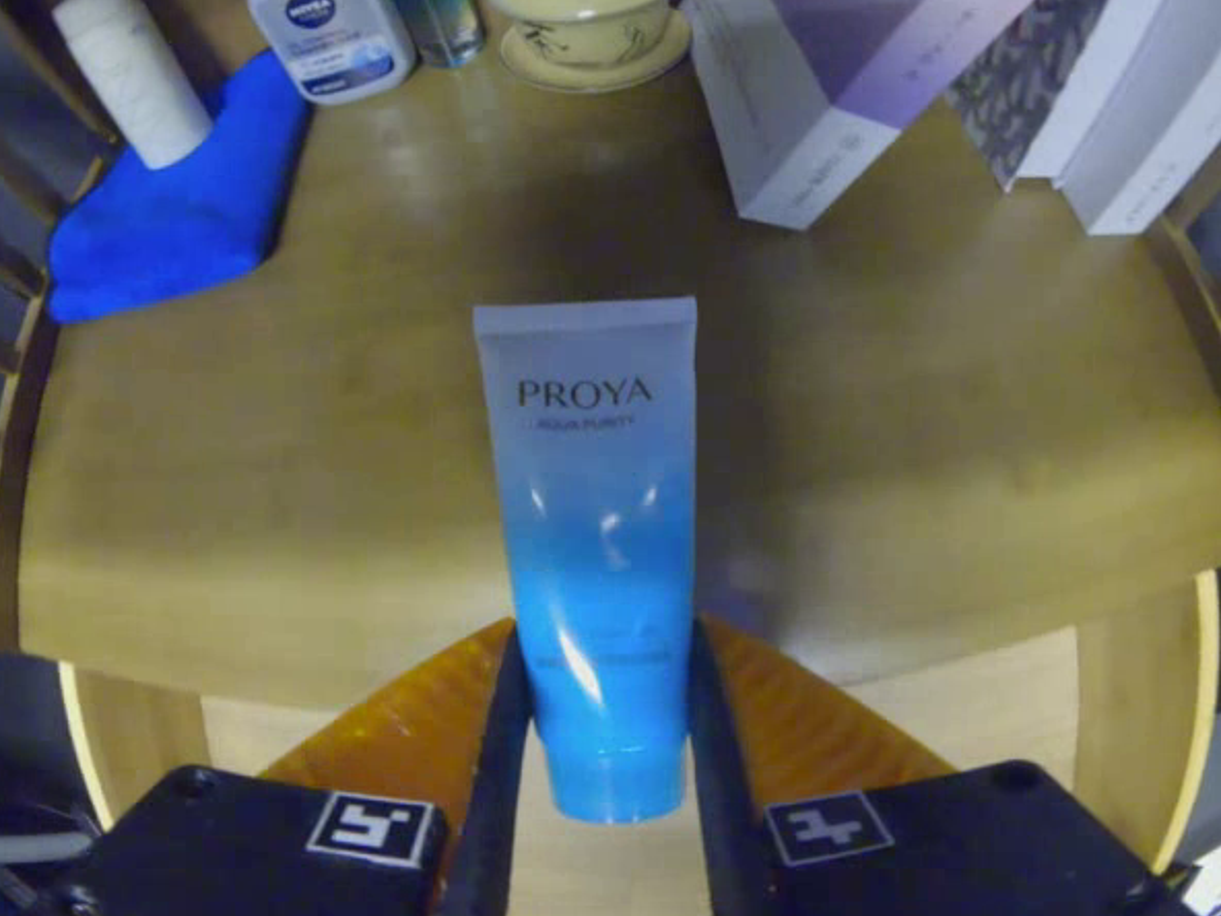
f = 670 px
### which direction does the white pump bottle @ (120, 50) need to be dragged to reach the lidded tea bowl @ (586, 3), right or left?
Right

### How should the folded blue cloth @ (188, 203) be displaced, using the camera's left/right, up/down and forward/back directions, so that it sits where the lidded tea bowl @ (586, 3) is?
Right by 7.4 inches, up by 3.2 inches and back by 0.9 inches

### Which horizontal direction does the blue-and-white cosmetic tube @ (592, 525) take toward the white pump bottle @ (120, 50) in this image, right or left?
Left

### Which way does the blue-and-white cosmetic tube @ (592, 525) need to move relative to the camera to reach the lidded tea bowl @ (586, 3), farther or closer?
Farther

